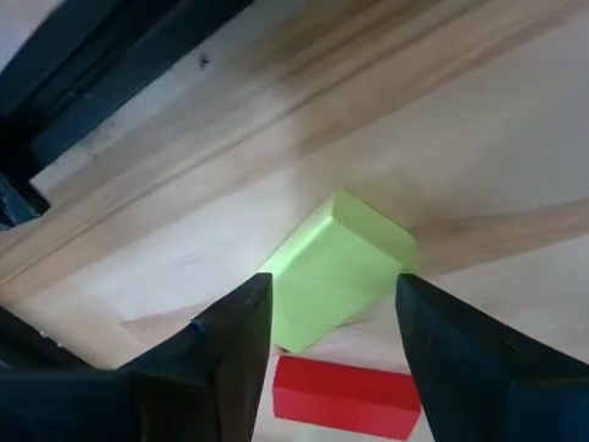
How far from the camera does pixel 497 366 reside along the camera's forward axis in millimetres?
59

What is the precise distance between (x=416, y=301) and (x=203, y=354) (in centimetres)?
4.9

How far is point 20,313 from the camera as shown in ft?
0.633

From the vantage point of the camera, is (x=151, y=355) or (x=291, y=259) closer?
(x=151, y=355)

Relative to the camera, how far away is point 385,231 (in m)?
0.110

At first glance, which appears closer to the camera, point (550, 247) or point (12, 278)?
point (550, 247)

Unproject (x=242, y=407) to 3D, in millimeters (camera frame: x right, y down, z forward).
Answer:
(-10, 36, 76)

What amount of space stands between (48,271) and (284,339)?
10.4cm

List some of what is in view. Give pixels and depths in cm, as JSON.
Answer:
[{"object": "yellow-green block", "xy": [333, 276], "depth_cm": 11.4}, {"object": "red block", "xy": [347, 393], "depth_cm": 16.1}]

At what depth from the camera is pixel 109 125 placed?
11.2 centimetres

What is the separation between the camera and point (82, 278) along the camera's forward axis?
164mm

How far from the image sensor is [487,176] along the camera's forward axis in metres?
0.099

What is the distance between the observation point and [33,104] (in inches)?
3.55

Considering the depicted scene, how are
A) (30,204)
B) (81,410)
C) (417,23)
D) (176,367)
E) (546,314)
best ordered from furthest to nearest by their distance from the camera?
(546,314) > (30,204) > (417,23) > (176,367) > (81,410)

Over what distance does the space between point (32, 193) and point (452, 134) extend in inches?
4.18

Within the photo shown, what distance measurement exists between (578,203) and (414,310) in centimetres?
5.3

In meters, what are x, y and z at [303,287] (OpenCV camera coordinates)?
(0.003, 0.020, 0.120)

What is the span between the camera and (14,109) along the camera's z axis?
0.300ft
